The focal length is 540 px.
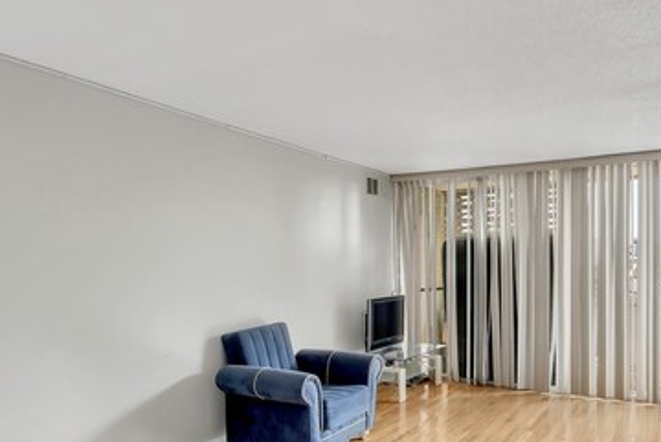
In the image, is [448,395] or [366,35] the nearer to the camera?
[366,35]

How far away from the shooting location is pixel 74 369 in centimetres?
322

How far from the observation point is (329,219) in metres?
5.56

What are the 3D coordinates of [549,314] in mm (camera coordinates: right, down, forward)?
(2376, 1014, 5599)

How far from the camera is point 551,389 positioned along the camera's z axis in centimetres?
550

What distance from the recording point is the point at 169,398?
3755mm

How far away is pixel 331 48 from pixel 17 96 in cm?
170

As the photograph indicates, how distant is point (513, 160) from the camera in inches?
221

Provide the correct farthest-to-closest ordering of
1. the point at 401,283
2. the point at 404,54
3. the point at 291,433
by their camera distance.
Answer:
the point at 401,283
the point at 291,433
the point at 404,54

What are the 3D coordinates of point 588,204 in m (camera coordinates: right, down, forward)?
(2.68, -0.16, 5.46)

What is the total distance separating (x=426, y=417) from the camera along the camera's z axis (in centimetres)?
479

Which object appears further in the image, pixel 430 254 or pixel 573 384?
pixel 430 254

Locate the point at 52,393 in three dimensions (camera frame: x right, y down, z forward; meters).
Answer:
(-1.56, 0.98, 3.10)

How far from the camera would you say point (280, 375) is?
3.61 meters

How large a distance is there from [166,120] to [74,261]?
1192mm

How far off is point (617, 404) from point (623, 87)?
10.6 feet

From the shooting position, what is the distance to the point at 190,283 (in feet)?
13.1

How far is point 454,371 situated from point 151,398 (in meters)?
3.76

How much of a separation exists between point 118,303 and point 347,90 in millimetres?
1983

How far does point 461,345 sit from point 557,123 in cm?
299

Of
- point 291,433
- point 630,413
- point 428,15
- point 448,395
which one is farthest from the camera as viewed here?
point 448,395

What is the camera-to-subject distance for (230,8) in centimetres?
251
